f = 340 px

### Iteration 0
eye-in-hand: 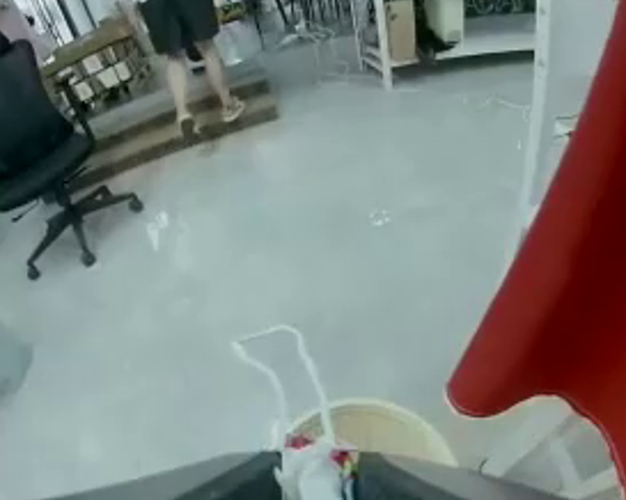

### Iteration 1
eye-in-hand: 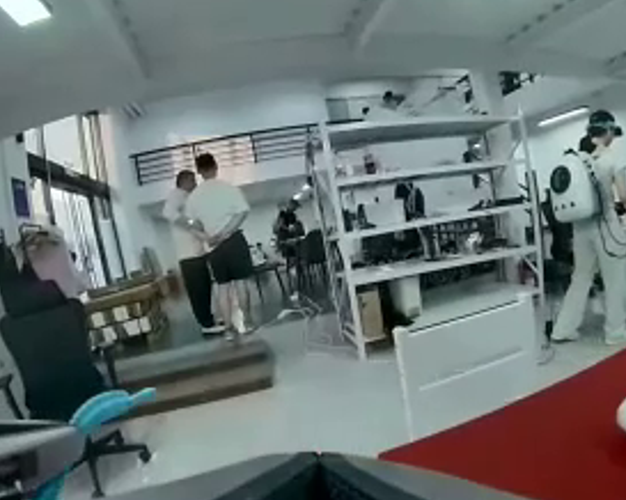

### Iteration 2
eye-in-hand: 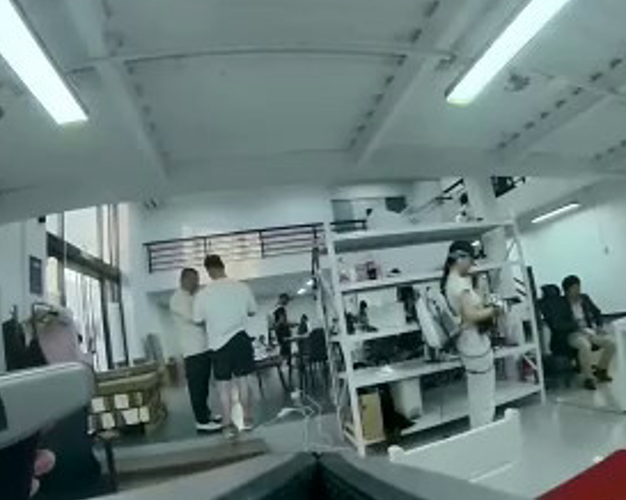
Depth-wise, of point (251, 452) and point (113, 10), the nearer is point (113, 10).
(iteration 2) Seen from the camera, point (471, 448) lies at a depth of 0.69 m.
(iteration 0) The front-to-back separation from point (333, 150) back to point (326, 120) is 0.28 m.
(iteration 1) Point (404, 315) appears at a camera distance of 2.83 m.
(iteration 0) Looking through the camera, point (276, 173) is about 1.61 m away.
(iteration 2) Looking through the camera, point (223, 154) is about 3.25 m away.
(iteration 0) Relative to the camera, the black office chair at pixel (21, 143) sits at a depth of 1.37 m.
